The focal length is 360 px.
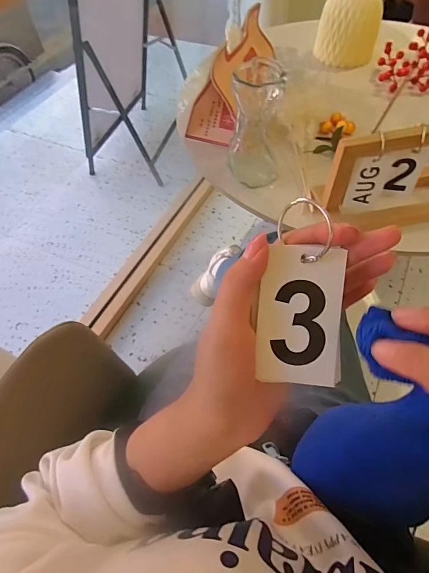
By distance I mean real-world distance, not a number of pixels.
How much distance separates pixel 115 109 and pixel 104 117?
0.626 ft

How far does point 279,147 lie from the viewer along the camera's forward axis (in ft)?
1.86

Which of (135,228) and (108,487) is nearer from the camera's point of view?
(108,487)

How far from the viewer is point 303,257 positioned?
7.60 inches

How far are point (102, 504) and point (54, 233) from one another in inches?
56.45

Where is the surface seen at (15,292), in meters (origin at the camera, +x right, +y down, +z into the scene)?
(-0.744, 0.022, 1.342)

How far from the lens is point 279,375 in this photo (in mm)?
201

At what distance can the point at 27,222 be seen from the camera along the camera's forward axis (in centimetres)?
156.1

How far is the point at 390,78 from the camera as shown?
2.178ft

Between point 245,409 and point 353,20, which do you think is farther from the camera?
point 353,20

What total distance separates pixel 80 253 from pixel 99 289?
205 millimetres

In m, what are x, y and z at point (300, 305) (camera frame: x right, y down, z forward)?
(0.047, 0.010, 0.197)

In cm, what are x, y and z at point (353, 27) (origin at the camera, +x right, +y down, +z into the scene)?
(25.9, -48.4, 67.3)

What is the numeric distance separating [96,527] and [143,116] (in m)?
2.15

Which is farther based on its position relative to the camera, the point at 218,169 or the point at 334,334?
the point at 218,169

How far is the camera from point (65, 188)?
165.7cm

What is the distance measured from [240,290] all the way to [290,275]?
0.03 meters

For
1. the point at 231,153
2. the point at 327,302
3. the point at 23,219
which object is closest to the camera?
the point at 327,302

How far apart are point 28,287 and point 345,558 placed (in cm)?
139.2

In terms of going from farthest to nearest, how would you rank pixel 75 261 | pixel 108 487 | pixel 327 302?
pixel 75 261 → pixel 108 487 → pixel 327 302

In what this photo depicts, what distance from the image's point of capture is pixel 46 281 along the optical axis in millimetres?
1363

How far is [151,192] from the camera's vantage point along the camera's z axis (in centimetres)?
163.0

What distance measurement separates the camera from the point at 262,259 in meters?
0.19
